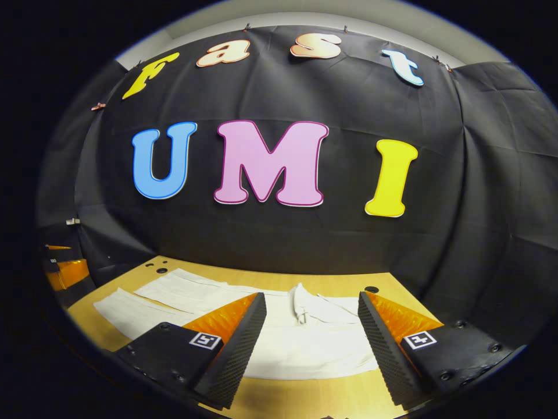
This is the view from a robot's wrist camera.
What's the range from the camera to the crumpled ridge located at <300, 302>, in inches? Reply in plain English.

Around 18.9 inches.

Quick check: how far is point <414, 331> from the trousers located at <310, 349>, in inches? Reply in plain English.

~14.2 inches

For this image, determine the depth of point <356, 258>. Use inches. Reply in plain English.

It's about 25.9 inches away.

